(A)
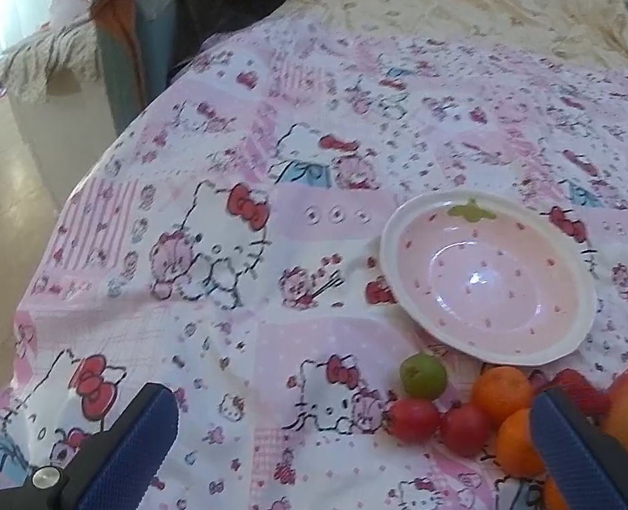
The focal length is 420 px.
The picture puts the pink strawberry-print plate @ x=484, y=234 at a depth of 0.39 m.
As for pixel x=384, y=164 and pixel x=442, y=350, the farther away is pixel x=384, y=164.
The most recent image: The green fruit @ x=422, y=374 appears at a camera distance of 0.25 m.
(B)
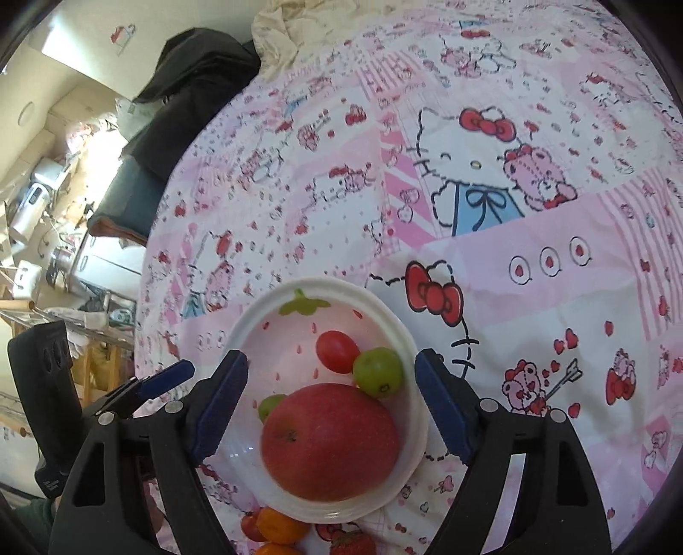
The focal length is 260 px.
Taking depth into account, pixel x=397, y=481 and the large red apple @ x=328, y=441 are 0.06 m apart.
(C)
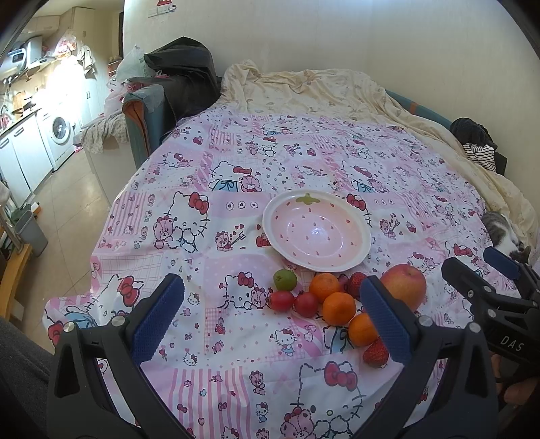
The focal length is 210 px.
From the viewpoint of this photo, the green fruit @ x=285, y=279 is 0.27 m away.
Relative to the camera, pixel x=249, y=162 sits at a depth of 0.52 m.
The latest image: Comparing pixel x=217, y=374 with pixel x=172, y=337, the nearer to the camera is pixel x=217, y=374.
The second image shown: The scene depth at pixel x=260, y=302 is 0.23 m.
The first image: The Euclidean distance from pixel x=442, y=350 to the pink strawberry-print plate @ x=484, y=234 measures 0.15 m.
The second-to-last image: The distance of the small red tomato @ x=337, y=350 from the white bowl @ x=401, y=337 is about 0.05 m.
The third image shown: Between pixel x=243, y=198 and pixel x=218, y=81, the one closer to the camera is pixel x=243, y=198.
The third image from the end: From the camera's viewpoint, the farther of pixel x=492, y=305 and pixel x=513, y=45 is pixel x=513, y=45.
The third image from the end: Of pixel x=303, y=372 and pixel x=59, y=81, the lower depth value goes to pixel x=303, y=372.
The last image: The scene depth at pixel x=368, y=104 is 1.19 m.
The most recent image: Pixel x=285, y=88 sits 1.20 m from the camera.
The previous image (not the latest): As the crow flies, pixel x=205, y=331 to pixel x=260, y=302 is 0.10 m.
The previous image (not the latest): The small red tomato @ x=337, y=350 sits 0.18 m from the camera.
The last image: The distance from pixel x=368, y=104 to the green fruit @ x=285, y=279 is 1.43 m.
